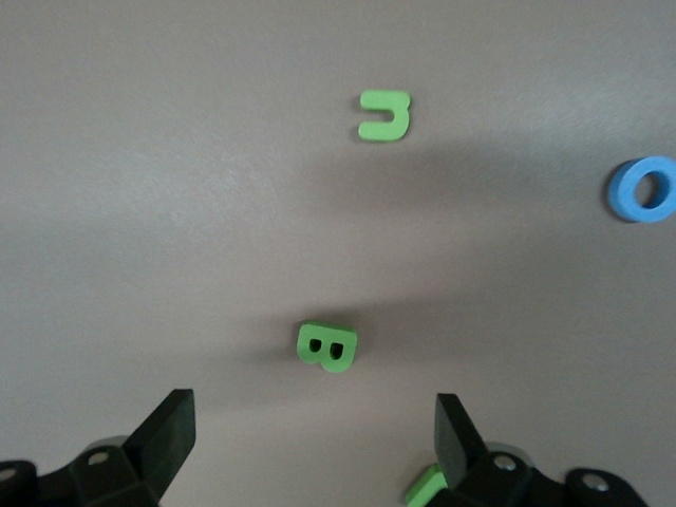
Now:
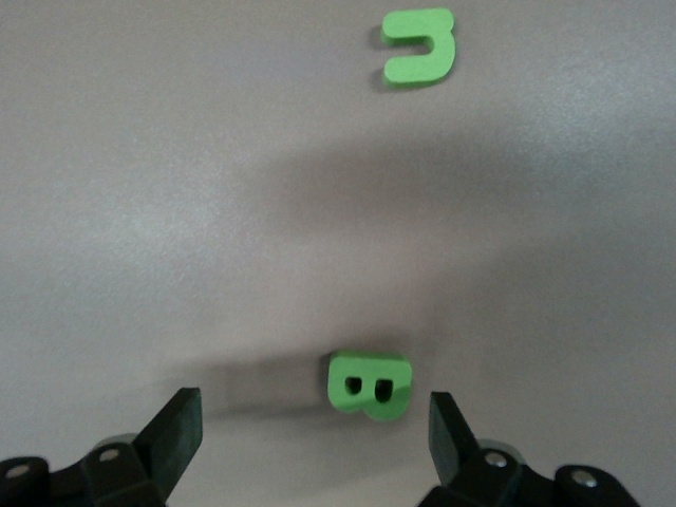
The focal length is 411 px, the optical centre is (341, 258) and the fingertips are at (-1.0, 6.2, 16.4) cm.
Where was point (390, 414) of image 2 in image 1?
[339, 368]
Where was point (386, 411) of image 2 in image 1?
[336, 365]
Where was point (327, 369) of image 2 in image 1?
[298, 332]
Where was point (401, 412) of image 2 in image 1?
[347, 367]
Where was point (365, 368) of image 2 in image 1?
[325, 334]
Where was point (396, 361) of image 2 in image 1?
[347, 331]
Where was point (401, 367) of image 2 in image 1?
[350, 335]
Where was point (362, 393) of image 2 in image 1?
[321, 351]
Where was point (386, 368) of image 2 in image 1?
[339, 335]
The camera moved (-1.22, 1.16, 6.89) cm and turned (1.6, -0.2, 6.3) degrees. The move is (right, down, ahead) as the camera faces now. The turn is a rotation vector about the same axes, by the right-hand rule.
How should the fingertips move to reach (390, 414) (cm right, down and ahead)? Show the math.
Match in image 1: (339, 368)
Lens distortion: small
Corrected for the turn = (339, 368) rotated by (-1.6, 0.2, -6.3) degrees = (353, 380)
Shift in x = 353 - 390 = -37 px
Pixels from centre = 353 - 341 = 12 px
Depth = (focal length * move right - pixels from centre * move ahead) / shift = (411 * (-1.22) - 12 * 6.89) / (-37) = (-501.42 - 82.68) / (-37) = -584.1 / (-37) = 15.8 cm
Right of the camera = (x - centre x) * depth / focal length = (390 - 341) * 15.8 / 411 = 1.9 cm
Down from the camera = (y - centre y) * depth / focal length = (414 - 258) * 15.8 / 411 = 6.0 cm
From the fingertips = (right, down, depth) - fingertips = (1.9, 6.0, 15.8) - (-1.0, 6.2, 16.4) = (2.9, -0.2, -0.6) cm
Between the fingers? maybe
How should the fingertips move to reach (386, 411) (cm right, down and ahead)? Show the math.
Match in image 1: (336, 365)
Lens distortion: small
Corrected for the turn = (336, 365) rotated by (-1.6, 0.2, -6.3) degrees = (350, 377)
Shift in x = 350 - 386 = -36 px
Pixels from centre = 350 - 341 = 9 px
Depth = (focal length * move right - pixels from centre * move ahead) / shift = (411 * (-1.22) - 9 * 6.89) / (-36) = (-501.42 - 62.01) / (-36) = -563.43 / (-36) = 15.7 cm
Right of the camera = (x - centre x) * depth / focal length = (386 - 341) * 15.7 / 411 = 1.7 cm
Down from the camera = (y - centre y) * depth / focal length = (411 - 258) * 15.7 / 411 = 5.8 cm
From the fingertips = (right, down, depth) - fingertips = (1.7, 5.8, 15.7) - (-1.0, 6.2, 16.4) = (2.7, -0.4, -0.7) cm
Between the fingers? maybe
